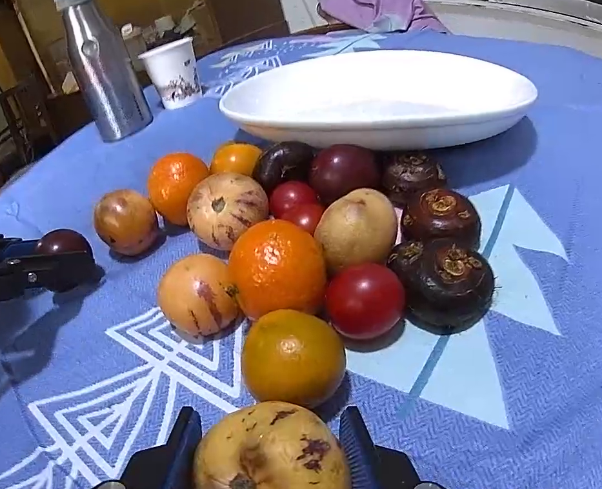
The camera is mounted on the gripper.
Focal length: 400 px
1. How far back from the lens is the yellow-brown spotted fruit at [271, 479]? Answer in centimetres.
8
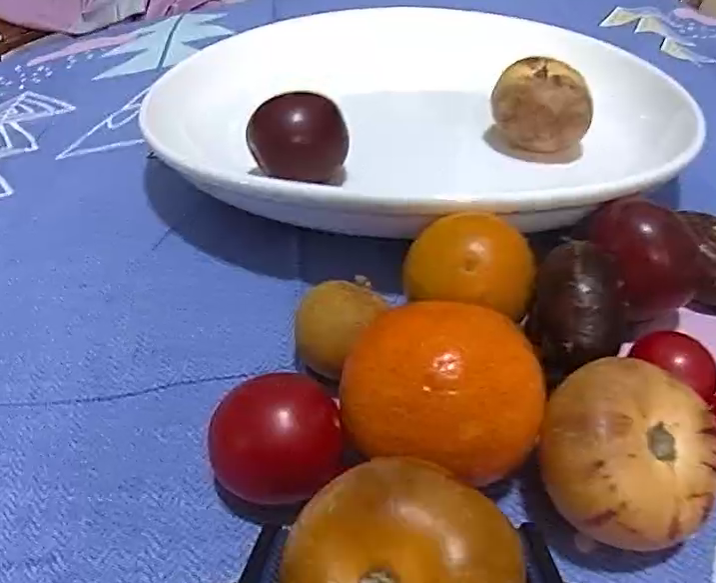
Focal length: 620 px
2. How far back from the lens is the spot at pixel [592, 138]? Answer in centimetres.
28
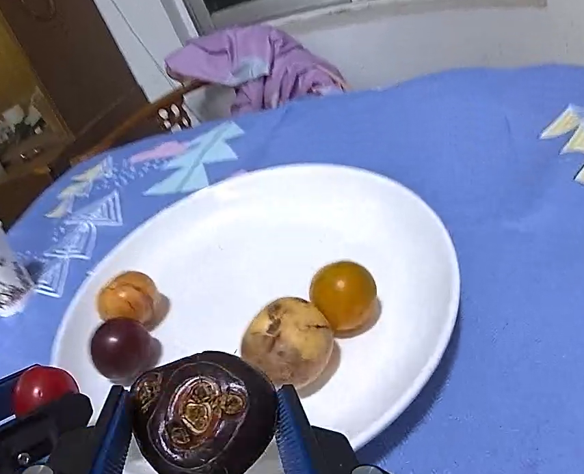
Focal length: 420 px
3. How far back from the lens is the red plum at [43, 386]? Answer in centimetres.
14
